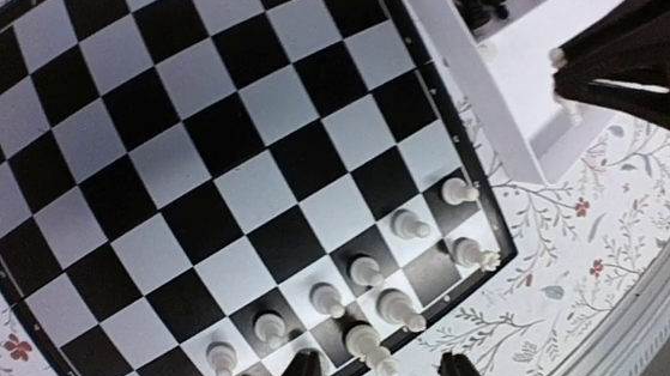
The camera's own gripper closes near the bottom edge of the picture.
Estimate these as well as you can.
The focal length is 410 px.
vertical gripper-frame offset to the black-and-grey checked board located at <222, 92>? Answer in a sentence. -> Go 3.8 cm up.
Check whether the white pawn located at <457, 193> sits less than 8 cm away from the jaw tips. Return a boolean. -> False
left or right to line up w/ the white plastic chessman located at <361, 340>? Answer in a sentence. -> The answer is left.
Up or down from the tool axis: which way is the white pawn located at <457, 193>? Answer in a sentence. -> Go down.
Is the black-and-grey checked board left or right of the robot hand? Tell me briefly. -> From what I can see, left.
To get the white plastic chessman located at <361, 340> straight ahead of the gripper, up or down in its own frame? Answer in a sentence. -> Shift down.
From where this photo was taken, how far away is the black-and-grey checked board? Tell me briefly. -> 18.9 cm, roughly.
